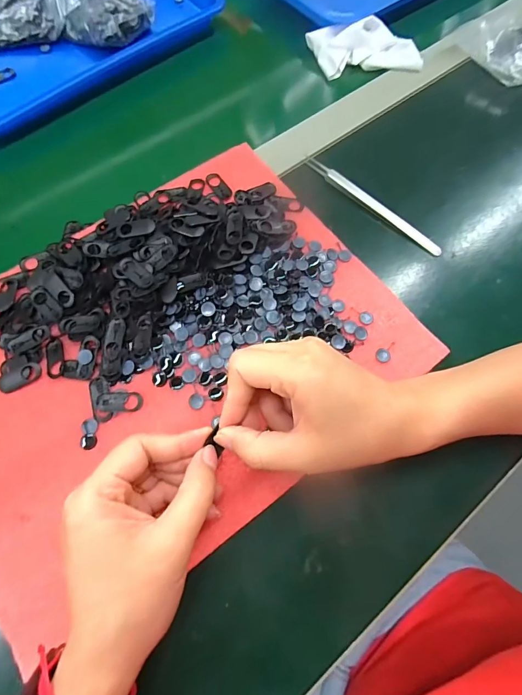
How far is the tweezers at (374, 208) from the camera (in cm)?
35.1
